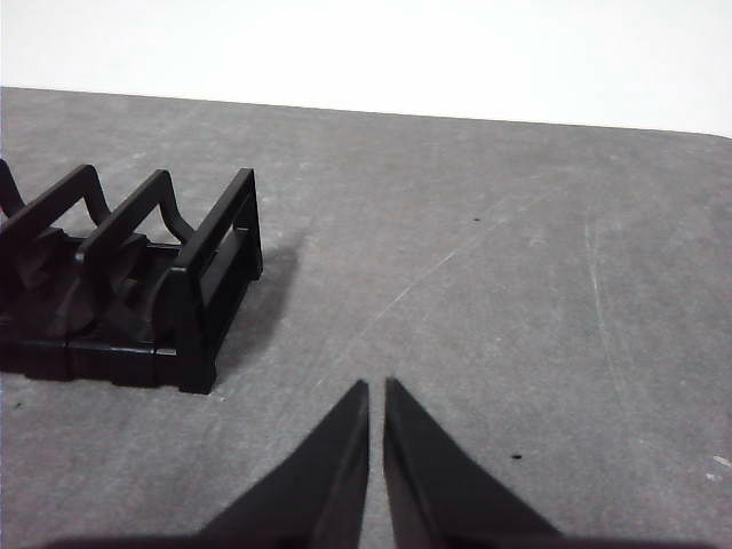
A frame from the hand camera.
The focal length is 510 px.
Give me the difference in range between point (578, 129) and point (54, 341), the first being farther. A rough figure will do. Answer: About 408 millimeters.
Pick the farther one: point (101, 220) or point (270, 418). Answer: Point (101, 220).
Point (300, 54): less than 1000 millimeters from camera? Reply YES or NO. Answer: YES.
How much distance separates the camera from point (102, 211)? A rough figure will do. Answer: About 335 millimeters.
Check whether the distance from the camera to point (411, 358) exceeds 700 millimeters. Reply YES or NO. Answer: NO.
